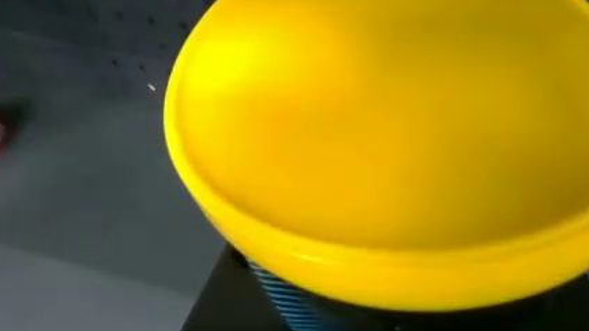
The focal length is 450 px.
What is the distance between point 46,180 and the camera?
1.182 ft

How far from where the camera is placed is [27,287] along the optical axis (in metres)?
0.308

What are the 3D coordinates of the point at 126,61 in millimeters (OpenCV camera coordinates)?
(-136, -86, 388)

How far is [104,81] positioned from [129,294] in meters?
0.202

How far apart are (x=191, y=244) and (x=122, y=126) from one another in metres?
0.133

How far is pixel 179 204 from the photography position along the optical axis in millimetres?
340

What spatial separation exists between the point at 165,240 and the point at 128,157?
0.086 m

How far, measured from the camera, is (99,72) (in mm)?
408

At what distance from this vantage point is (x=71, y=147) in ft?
1.242

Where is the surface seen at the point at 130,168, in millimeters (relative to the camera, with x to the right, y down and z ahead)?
(-123, 2, 363)

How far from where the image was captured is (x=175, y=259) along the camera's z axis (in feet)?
1.025

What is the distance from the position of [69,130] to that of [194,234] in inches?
6.00

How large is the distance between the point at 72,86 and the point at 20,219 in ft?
0.447

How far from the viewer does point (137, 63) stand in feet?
1.263

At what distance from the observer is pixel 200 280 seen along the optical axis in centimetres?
30.2

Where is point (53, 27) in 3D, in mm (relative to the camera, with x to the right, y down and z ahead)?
(-191, -111, 380)

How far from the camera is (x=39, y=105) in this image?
40.9 centimetres

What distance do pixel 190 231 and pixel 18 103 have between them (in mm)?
209
